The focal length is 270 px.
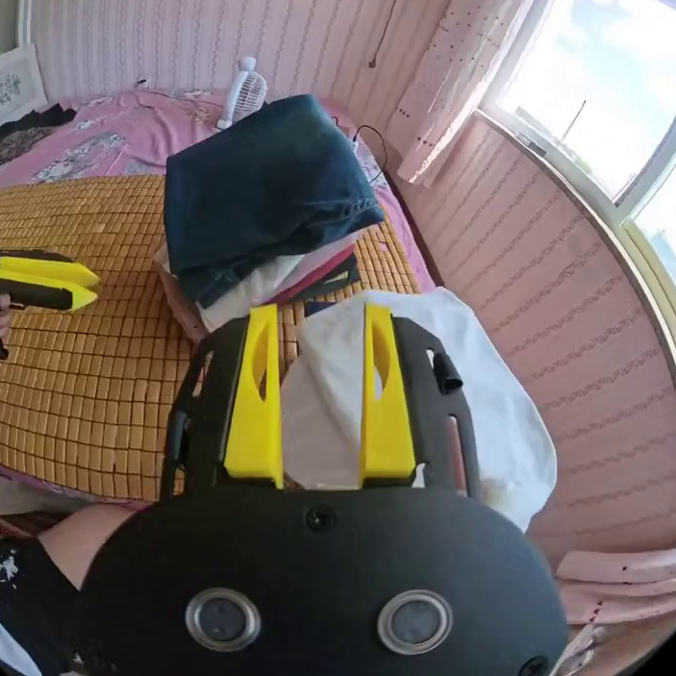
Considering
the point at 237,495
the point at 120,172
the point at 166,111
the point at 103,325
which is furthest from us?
the point at 166,111

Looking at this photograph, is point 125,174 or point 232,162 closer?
point 232,162

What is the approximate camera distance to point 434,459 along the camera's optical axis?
0.210 ft

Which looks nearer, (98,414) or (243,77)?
(98,414)

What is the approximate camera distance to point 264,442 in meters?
0.066

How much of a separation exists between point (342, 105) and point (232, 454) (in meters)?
1.766

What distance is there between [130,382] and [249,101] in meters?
1.065

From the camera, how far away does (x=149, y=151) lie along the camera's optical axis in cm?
63.9

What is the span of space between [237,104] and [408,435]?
3.943 ft

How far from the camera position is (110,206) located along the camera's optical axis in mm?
492

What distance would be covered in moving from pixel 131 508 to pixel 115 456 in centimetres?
8.2

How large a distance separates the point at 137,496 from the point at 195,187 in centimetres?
46.7

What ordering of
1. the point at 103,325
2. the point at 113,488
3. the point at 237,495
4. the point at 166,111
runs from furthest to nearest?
1. the point at 166,111
2. the point at 103,325
3. the point at 113,488
4. the point at 237,495

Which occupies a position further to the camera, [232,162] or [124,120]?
[124,120]

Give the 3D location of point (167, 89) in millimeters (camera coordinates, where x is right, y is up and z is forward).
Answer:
(-974, 1403, 933)

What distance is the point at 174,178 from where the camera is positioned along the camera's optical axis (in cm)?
32.5

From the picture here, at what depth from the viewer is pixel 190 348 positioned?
41.6cm

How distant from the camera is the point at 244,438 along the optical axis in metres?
0.066

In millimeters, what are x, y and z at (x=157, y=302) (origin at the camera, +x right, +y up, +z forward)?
(-343, 61, 442)

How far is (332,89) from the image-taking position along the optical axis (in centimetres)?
111.0

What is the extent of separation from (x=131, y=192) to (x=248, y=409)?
822 millimetres

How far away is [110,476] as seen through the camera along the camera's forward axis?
0.945 ft

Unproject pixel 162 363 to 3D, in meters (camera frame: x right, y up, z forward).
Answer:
(-0.293, -0.050, 0.399)
